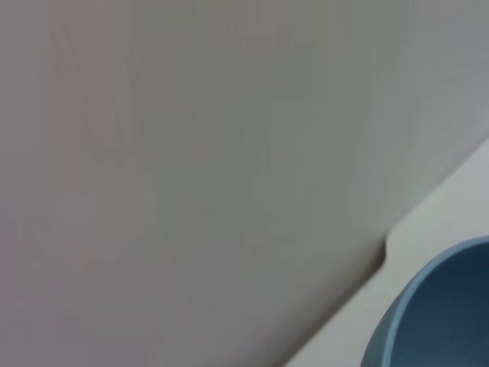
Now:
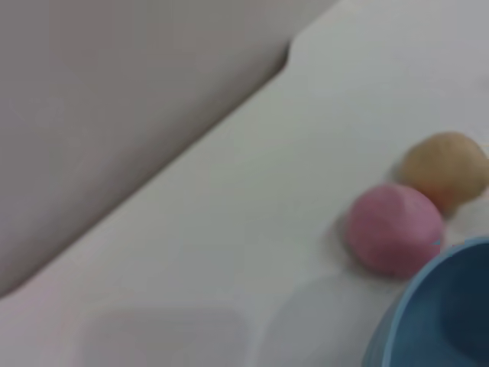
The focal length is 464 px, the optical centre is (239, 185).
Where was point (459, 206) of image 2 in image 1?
out of view
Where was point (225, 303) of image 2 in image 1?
out of view
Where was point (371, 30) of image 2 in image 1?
[469, 222]
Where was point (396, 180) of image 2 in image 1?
out of view
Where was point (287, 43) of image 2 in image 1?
[382, 239]
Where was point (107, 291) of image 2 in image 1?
out of view
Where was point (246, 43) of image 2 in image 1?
[345, 244]
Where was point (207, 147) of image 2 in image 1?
[317, 353]
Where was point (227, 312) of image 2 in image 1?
out of view
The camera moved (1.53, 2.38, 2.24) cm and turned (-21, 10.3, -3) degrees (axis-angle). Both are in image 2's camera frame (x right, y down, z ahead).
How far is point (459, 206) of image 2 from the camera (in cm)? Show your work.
Same point in image 1: out of view, so can't triangulate
Depth by eye ≈ 33.7 cm
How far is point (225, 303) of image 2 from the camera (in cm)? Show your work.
Same point in image 1: out of view, so can't triangulate
Depth by eye ≈ 31.2 cm
